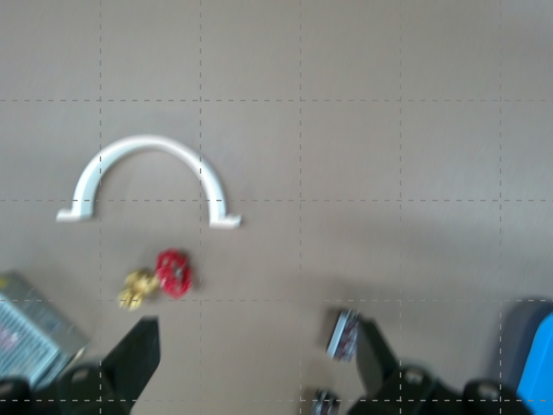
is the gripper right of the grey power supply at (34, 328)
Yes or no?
Yes.
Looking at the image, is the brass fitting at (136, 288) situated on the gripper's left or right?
Left.
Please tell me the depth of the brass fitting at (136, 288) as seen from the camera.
362 millimeters.
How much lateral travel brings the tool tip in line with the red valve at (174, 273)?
Left: 101 millimeters.
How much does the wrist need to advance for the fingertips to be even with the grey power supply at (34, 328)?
195 millimeters.
